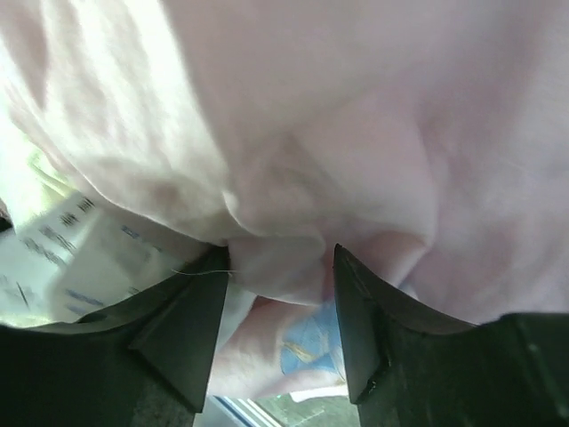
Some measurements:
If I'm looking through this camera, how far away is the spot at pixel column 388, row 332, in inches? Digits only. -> 2.6
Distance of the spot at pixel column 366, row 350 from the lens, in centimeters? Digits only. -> 8.4
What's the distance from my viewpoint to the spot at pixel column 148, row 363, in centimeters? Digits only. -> 7.1
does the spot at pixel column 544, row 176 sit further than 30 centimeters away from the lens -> Nope.
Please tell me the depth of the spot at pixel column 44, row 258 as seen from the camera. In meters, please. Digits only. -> 0.105
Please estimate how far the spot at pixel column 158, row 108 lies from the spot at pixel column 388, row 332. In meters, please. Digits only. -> 0.084
